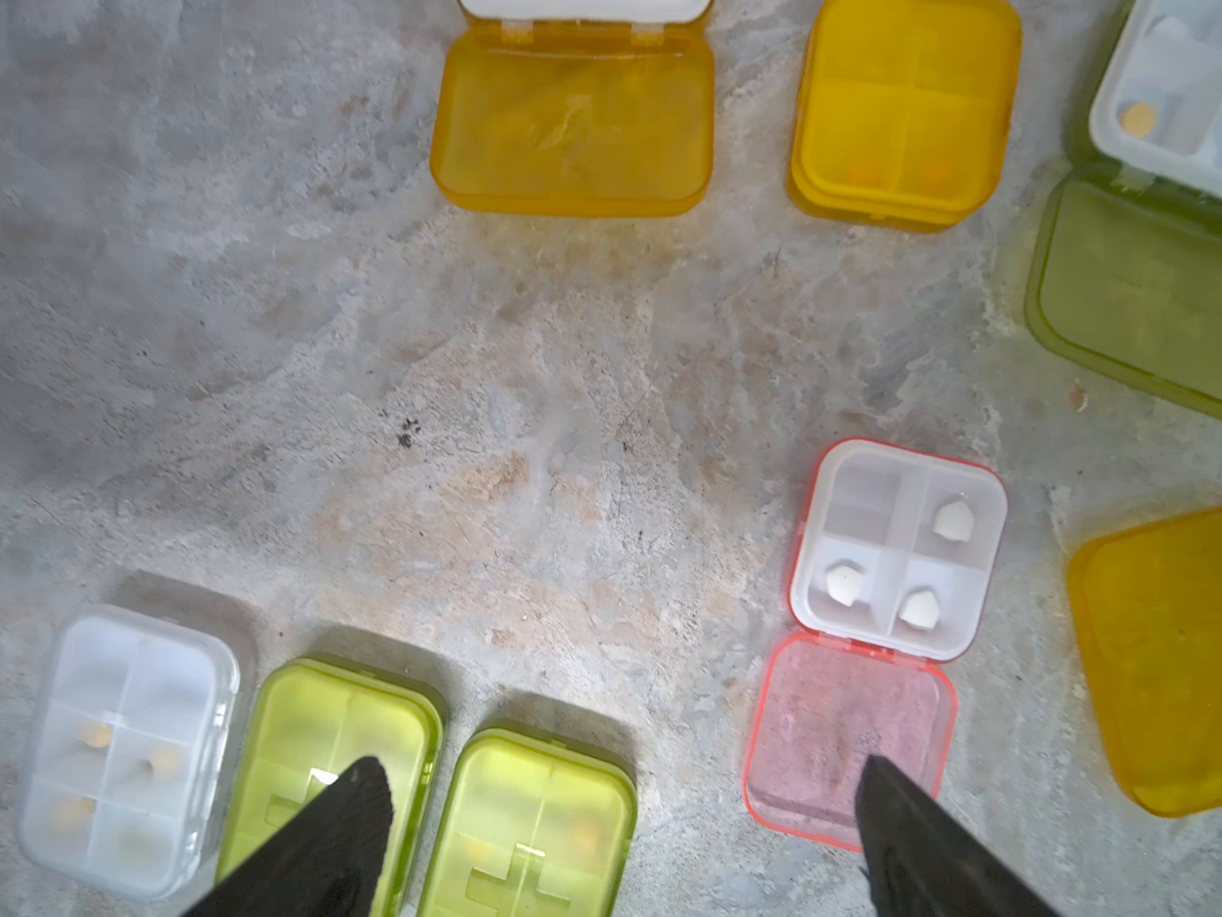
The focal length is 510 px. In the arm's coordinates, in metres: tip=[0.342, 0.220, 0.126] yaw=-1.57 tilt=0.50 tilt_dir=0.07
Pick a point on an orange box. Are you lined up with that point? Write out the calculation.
Orange box: pixel (573, 120)
Where the gripper would land: (626, 629)
Gap right in the picture ~ -0.022 m
Gap up in the picture ~ 0.186 m
Picture right, in the arm's axes = (cos(yaw), sin(yaw)) = (cos(-1.57), sin(-1.57)) = (0.001, -1.000)
Picture up, in the arm's axes = (-sin(yaw), cos(yaw)) = (1.000, 0.001)
Move = gap right * picture right + gap up * picture up = -0.022 * (0.001, -1.000) + 0.186 * (1.000, 0.001) = (0.186, 0.022) m
New position = tip + move = (0.342, 0.220) + (0.186, 0.022) = (0.528, 0.242) m
Length of the move = sqrt(0.186**2 + 0.022**2) = 0.187 m
Lined up (within 0.02 m)? 0.187 >= 0.02, so no
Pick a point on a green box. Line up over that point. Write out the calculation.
Green box: pixel (1180, 303)
Where the gripper would land: (626, 629)
Gap right in the picture ~ 0.205 m
Gap up in the picture ~ 0.120 m
Picture right, in the arm's axes = (cos(yaw), sin(yaw)) = (cos(-1.57), sin(-1.57)) = (0.001, -1.000)
Picture up, in the arm's axes = (-sin(yaw), cos(yaw)) = (1.000, 0.001)
Move = gap right * picture right + gap up * picture up = 0.205 * (0.001, -1.000) + 0.120 * (1.000, 0.001) = (0.120, -0.205) m
New position = tip + move = (0.342, 0.220) + (0.120, -0.205) = (0.462, 0.015) m
Length of the move = sqrt(0.120**2 + (-0.205)**2) = 0.238 m
Lined up to begin with (within 0.02 m)? 0.238 >= 0.02, so no
